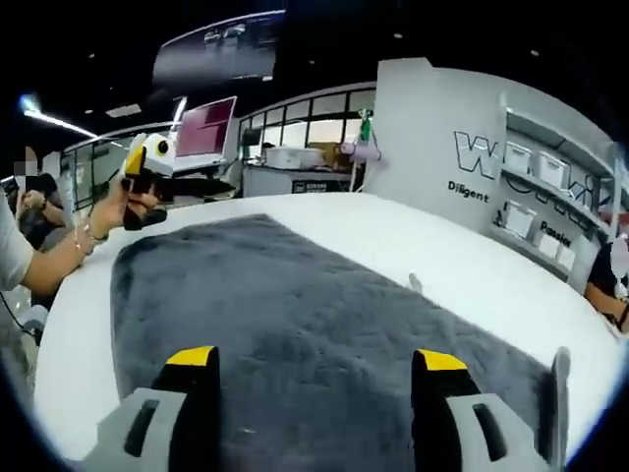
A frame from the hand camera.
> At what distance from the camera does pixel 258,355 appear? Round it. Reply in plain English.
The z-distance from the camera to pixel 258,355 is 0.15 m.
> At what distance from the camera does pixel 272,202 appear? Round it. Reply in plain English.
The z-distance from the camera to pixel 272,202 is 0.64 m.
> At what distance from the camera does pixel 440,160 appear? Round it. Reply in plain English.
The z-distance from the camera to pixel 440,160 is 1.99 m.
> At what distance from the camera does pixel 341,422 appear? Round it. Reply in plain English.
The z-distance from the camera to pixel 341,422 is 0.10 m.
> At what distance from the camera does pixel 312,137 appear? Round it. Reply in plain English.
The z-distance from the camera to pixel 312,137 is 3.90 m.
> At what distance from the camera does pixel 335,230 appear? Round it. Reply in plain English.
The z-distance from the camera to pixel 335,230 is 0.45 m.
